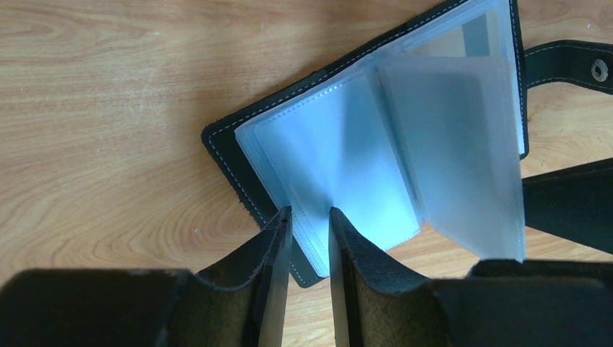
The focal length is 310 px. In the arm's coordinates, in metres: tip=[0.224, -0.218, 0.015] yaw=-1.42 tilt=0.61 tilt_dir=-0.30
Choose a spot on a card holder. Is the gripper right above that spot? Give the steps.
Card holder: pixel (420, 39)
Spot straight below the gripper: (309, 213)
Offset right in the image ≈ 0.048 m
Offset up in the image ≈ 0.078 m
Image right, in the arm's axes = (cos(yaw), sin(yaw)) = (cos(-1.42), sin(-1.42)) = (0.150, -0.989)
Image up, in the arm's axes = (-sin(yaw), cos(yaw)) = (0.989, 0.150)
Move = offset right · image right + offset up · image up = 0.048 · (0.150, -0.989) + 0.078 · (0.989, 0.150) = (0.084, -0.036) m
New position = tip + move = (0.224, -0.218) + (0.084, -0.036) = (0.308, -0.254) m
Distance to move = √(0.084² + (-0.036)²) = 0.091 m
Lined up (within 0.02 m)? 0.091 ≥ 0.02, so no
